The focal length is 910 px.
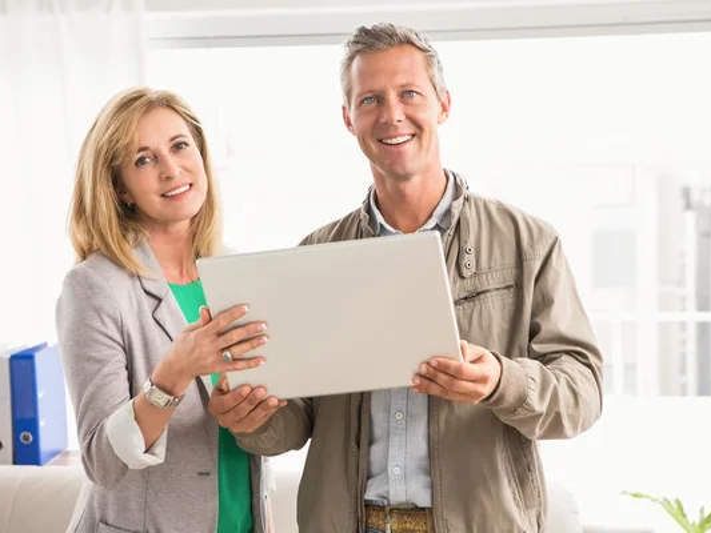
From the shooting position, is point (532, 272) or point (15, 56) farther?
point (15, 56)

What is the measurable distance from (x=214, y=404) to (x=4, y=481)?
4.95 feet

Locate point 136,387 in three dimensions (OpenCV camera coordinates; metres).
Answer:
(-0.41, 0.23, 1.71)

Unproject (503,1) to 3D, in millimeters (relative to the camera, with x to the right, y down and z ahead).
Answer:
(510, -912, 3144)

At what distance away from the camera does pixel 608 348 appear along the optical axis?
5335 mm

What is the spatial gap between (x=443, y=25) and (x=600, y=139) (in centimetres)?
154

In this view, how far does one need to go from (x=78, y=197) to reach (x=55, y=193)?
1.71 m

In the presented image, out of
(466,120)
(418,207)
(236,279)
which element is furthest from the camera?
(466,120)

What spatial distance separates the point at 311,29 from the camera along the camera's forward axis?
11.2 feet

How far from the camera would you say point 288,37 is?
346 cm

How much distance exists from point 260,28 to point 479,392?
233 cm

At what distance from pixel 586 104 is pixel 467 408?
3.03 metres

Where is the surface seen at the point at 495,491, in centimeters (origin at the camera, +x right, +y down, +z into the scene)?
(24, 39, 159)

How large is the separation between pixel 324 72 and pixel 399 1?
0.84 meters

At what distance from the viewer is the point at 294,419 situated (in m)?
1.71

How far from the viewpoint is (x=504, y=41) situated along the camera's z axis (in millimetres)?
3350

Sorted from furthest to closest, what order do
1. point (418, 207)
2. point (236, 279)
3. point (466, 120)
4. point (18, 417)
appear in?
point (466, 120) → point (18, 417) → point (418, 207) → point (236, 279)

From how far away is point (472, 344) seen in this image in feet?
5.26

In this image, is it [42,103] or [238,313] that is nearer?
[238,313]

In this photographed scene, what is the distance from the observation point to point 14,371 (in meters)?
3.02

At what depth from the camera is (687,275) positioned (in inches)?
179

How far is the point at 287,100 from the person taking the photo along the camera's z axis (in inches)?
159

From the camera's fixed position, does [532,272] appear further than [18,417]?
No
